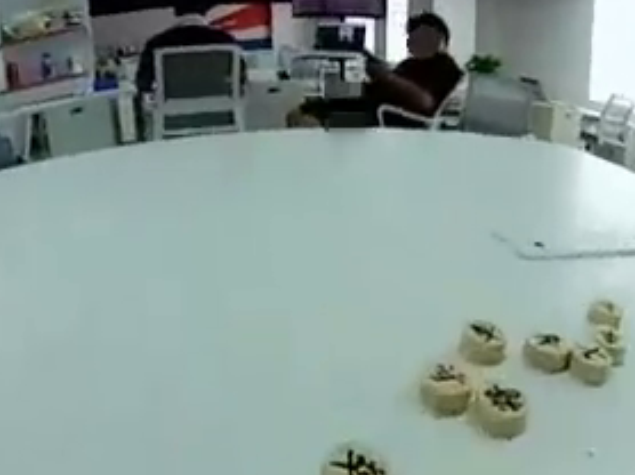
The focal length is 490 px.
The spot at pixel (579, 131) is how far from the spot at pixel (631, 252)? [centimeters] 417.2
How much distance lies between the spot at pixel (85, 122) and the spot at pixel (204, 156), point to point? [centimeters] 234.3
I want to know how far the spot at pixel (291, 213) is from the camera. [centimeters] 44.4
I want to know how far the spot at pixel (33, 307) is from the spot at pixel (291, 213). [centimeters] 24.2
How far does the camera sit from the spot at pixel (631, 252)? [centimeters] 43.5
